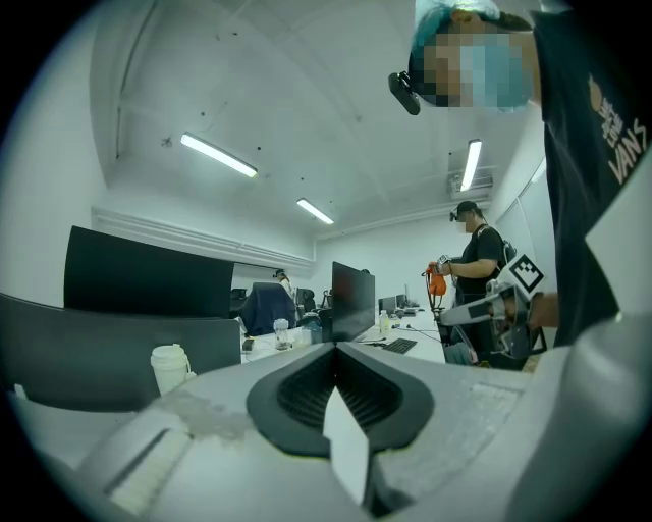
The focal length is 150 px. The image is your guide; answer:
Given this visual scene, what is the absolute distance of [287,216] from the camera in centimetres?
407.7

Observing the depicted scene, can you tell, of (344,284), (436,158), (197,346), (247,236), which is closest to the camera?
(197,346)

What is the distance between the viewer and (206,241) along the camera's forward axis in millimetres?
2364

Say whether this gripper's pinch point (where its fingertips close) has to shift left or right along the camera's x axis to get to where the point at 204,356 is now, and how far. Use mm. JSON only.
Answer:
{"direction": "left", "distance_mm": 359}

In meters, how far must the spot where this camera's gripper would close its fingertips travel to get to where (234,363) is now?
0.48

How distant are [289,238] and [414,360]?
4.25m

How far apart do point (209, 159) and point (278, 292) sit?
275.5 centimetres

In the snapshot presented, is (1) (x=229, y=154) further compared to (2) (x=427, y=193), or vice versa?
(2) (x=427, y=193)

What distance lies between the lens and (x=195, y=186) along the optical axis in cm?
223.2

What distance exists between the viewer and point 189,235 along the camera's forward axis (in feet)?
6.94

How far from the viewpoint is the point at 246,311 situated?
3.533ft

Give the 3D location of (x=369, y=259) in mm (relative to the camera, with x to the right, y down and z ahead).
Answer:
(967, -136, 3721)

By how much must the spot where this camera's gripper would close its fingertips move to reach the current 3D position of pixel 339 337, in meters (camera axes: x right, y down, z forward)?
(0.032, 0.253, 0.500)

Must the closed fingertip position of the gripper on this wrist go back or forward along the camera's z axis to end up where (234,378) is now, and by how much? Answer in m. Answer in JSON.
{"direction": "back", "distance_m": 0.055}

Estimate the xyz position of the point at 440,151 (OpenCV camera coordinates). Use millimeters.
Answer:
(2021, -2083, 2072)

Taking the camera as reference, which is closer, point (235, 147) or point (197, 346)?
point (197, 346)

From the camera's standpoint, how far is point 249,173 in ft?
6.41

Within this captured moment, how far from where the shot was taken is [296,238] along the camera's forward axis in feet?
14.14

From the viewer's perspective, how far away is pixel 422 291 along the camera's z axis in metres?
2.92

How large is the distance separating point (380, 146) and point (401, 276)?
2626mm

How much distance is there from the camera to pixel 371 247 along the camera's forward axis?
12.344 ft

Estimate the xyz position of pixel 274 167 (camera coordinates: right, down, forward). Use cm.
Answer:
(-105.1, -184.6, 253.9)

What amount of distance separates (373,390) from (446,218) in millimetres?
4000

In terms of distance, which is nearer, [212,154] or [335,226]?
[212,154]

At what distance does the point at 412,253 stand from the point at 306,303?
2.55m

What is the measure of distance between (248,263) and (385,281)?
3.32 metres

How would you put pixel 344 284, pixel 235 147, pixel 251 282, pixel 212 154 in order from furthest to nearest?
pixel 251 282
pixel 235 147
pixel 212 154
pixel 344 284
